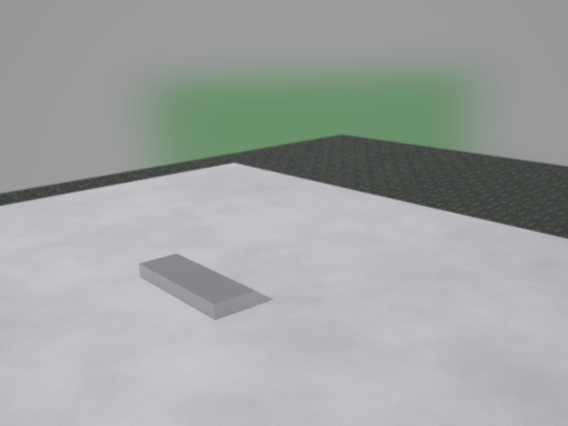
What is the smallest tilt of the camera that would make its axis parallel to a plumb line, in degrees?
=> 74
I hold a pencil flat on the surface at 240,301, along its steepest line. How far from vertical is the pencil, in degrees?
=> 1
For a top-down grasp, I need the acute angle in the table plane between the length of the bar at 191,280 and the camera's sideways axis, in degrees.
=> 51
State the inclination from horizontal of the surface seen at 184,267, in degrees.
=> 0
